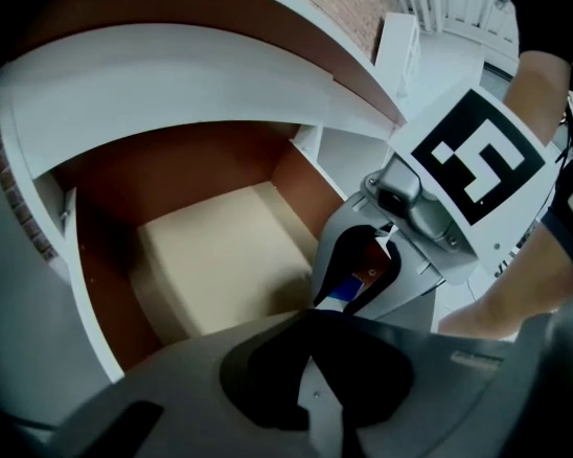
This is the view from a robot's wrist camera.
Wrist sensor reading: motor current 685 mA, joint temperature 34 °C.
- Nearer to camera: point [278, 236], or point [288, 117]? Use a full sentence.
- Depth-wise, of point [278, 236] and point [288, 117], the nearer is point [288, 117].
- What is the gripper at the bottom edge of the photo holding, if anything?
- Nothing clearly visible.
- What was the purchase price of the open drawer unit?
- The photo cannot show this.
- What's the distance between the drawer at [218, 251] and point [165, 305]? Round it. Use a full sentence.
- The 3D distance between the drawer at [218, 251] and point [165, 305] comes to 4 in.
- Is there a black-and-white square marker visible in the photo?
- Yes, a black-and-white square marker is visible.
- Find the depth of the drawer at [218, 251]. Round it. Use a full sentence.
- Looking through the camera, the drawer at [218, 251] is about 8 in away.
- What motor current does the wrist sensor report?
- The wrist sensor reports a motor current of 685 mA.
- How far does the camera sit from point [242, 272]? Round it. Use a full sentence.
- From where the picture was taken, point [242, 272] is about 8 in away.
